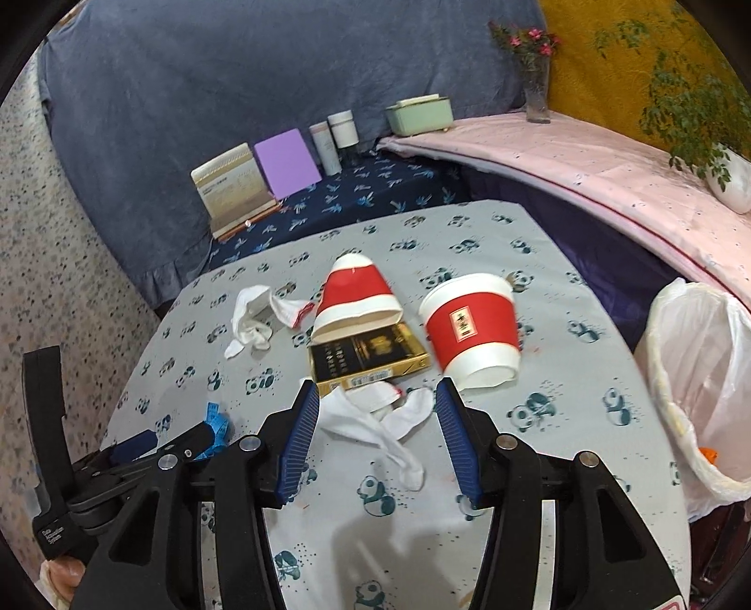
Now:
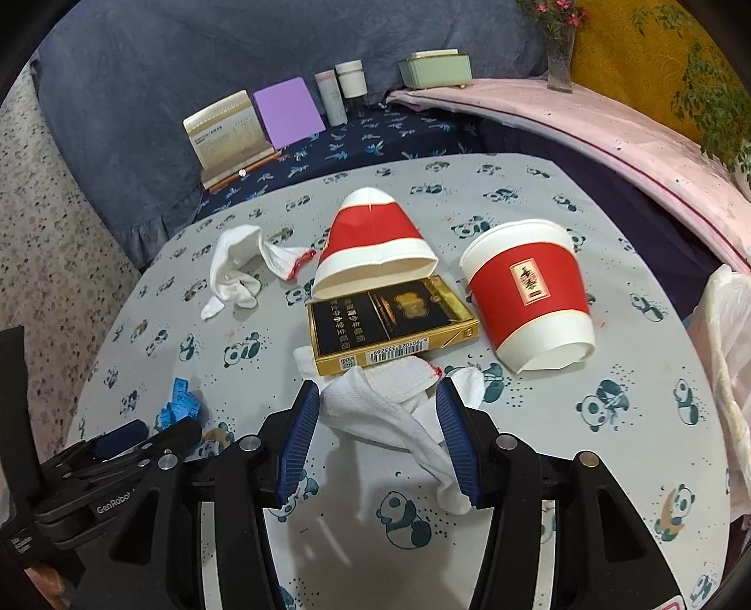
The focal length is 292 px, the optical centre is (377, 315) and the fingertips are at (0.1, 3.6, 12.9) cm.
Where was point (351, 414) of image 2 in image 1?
[338, 419]
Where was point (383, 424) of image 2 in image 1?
[361, 427]
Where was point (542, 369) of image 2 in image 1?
[480, 387]
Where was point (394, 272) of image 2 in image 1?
[371, 321]
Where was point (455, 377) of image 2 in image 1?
[413, 396]
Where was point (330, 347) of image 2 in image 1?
[323, 377]
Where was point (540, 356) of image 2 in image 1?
[469, 378]
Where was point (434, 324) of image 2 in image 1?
[396, 358]
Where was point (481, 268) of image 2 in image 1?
[432, 315]
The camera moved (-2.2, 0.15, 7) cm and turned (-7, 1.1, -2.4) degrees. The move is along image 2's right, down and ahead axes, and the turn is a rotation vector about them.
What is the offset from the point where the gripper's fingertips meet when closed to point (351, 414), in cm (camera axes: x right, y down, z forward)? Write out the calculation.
In image 1: (338, 419)
Lens distortion: small
Without the rotation = (338, 419) rotated by (7, -1.1, 2.4) degrees = (330, 379)
Parallax in y = 379 - 414 = -35 px
Pixels from centre = 379 - 315 = 64 px
Depth = (focal length * move down - pixels from centre * move ahead) / parallax = (292 * 0.15 - 64 * 7) / (-35) = (43.8 - 448) / (-35) = -404.2 / (-35) = 11.5 cm
Right of the camera: about -1.1 cm
Down from the camera: about 4.1 cm
From the fingertips = (right, down, depth) - fingertips = (-1.1, 4.1, 11.5) - (0.1, 3.6, 12.9) = (-1.2, 0.5, -1.4) cm
Between the fingers? yes
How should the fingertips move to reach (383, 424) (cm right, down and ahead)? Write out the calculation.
In image 1: (361, 427)
Lens distortion: small
Without the rotation = (361, 427) rotated by (7, -1.1, 2.4) degrees = (352, 387)
Parallax in y = 387 - 424 = -37 px
Pixels from centre = 387 - 315 = 72 px
Depth = (focal length * move down - pixels from centre * move ahead) / parallax = (292 * 0.15 - 72 * 7) / (-37) = (43.8 - 504) / (-37) = -460.2 / (-37) = 12.4 cm
Right of the camera: about 0.3 cm
Down from the camera: about 4.9 cm
From the fingertips = (right, down, depth) - fingertips = (0.3, 4.9, 12.4) - (0.1, 3.6, 12.9) = (0.2, 1.3, -0.5) cm
Between the fingers? maybe
